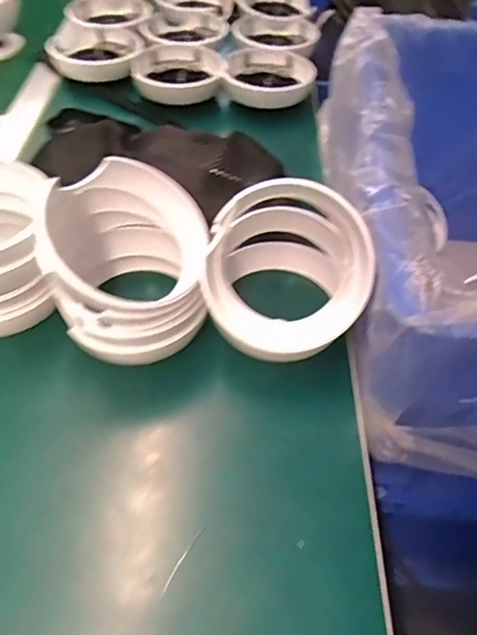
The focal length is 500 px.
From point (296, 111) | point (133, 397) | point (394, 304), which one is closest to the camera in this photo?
point (394, 304)

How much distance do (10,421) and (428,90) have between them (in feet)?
2.105

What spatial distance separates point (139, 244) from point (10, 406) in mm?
170

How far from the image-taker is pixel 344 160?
0.395m

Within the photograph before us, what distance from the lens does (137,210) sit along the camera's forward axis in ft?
1.302

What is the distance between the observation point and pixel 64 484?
1.304ft

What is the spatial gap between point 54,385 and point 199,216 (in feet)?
0.597

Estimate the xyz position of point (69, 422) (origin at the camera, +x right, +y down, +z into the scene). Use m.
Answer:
(-0.138, 0.085, 0.409)

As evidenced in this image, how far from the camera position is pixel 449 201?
2.677 ft

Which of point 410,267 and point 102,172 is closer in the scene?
point 410,267

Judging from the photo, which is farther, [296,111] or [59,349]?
[296,111]

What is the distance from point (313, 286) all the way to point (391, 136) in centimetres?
13.8

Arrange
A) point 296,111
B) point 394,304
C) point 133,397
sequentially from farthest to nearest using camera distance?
point 296,111
point 133,397
point 394,304

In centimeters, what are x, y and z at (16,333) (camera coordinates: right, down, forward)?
(-18.0, 1.3, 40.8)

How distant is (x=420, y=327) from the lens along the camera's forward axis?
28.1cm

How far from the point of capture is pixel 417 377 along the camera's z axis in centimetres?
31.8

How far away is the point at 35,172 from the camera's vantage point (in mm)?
391

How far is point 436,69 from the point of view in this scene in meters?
0.629

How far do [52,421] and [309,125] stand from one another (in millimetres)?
486

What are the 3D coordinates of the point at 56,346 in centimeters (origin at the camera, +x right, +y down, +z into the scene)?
(-15.0, 2.4, 41.5)

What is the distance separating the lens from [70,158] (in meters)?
0.502

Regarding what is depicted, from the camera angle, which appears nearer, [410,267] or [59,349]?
[410,267]
